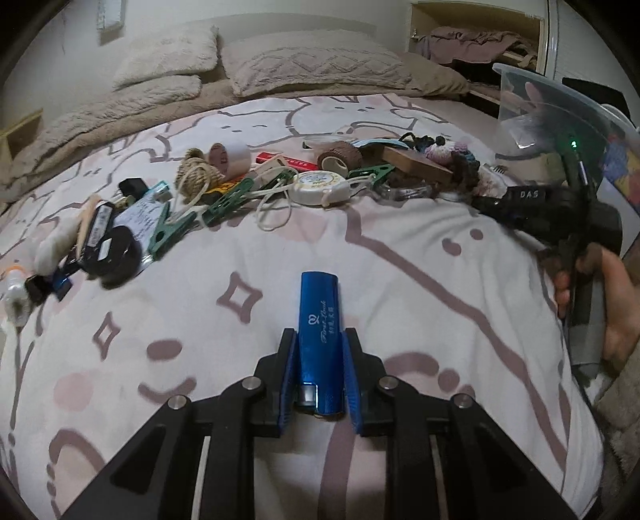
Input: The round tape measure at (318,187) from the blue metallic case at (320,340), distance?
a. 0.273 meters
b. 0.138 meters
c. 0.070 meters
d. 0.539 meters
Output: b
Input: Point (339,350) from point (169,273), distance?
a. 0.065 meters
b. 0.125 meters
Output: b
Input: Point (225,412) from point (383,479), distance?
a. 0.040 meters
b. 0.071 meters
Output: b
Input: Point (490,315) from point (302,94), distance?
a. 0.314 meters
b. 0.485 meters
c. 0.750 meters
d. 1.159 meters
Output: c
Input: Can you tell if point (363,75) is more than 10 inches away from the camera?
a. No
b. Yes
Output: b
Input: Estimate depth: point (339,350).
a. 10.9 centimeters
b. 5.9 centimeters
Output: a
